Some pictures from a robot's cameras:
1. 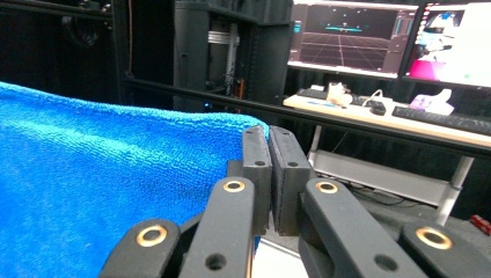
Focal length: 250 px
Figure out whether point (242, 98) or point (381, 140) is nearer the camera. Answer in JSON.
{"result": "point (381, 140)"}
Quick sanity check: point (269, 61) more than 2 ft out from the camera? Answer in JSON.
{"result": true}
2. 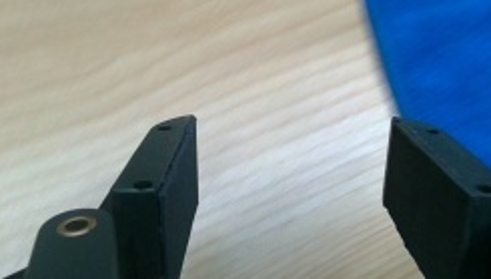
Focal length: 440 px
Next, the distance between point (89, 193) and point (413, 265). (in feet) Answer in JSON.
{"result_ft": 0.3}
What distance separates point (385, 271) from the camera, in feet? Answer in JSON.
{"result_ft": 0.4}
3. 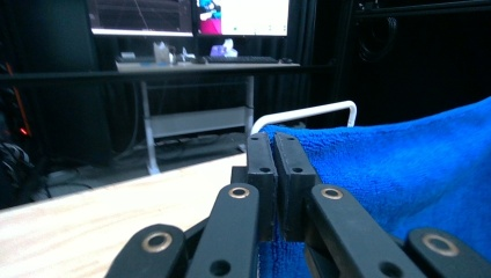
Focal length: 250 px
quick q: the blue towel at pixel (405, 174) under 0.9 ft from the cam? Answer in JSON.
{"result": true}
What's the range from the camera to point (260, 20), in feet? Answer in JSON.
{"result_ft": 5.4}
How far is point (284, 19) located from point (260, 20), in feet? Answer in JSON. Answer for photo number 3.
{"result_ft": 0.5}
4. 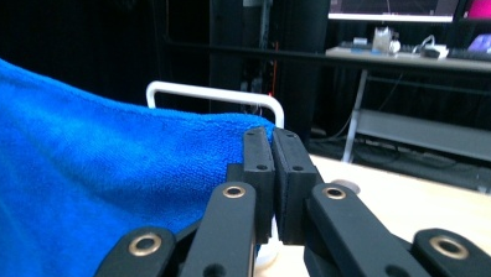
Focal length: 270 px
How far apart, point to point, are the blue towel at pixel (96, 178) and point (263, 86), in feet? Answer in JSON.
{"result_ft": 6.7}
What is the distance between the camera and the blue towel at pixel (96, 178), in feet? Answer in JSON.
{"result_ft": 0.5}
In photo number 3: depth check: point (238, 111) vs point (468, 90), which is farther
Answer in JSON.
{"result": "point (238, 111)"}
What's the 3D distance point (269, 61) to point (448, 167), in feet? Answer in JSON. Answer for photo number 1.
{"result_ft": 4.4}
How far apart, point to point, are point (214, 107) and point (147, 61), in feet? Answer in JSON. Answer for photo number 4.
{"result_ft": 1.6}
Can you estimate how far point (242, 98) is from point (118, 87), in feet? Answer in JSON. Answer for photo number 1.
{"result_ft": 3.1}
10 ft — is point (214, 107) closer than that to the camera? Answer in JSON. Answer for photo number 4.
{"result": true}
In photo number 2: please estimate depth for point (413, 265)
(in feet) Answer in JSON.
{"result_ft": 0.4}
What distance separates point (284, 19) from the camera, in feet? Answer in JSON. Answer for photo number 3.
{"result_ft": 5.5}
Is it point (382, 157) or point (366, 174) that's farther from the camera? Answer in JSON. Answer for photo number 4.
{"result": "point (382, 157)"}
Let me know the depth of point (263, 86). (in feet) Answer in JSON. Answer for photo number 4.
{"result_ft": 7.0}
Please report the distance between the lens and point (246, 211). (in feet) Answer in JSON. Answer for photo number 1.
{"result_ft": 0.2}
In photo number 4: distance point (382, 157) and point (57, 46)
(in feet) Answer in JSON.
{"result_ft": 6.4}
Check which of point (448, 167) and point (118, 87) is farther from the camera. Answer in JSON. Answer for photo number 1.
{"result": "point (448, 167)"}
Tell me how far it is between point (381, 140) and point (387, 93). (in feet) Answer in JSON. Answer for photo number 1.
{"result_ft": 1.5}
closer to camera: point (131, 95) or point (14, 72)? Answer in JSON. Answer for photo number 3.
{"result": "point (14, 72)"}
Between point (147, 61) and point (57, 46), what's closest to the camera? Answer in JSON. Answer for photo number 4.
{"result": "point (57, 46)"}
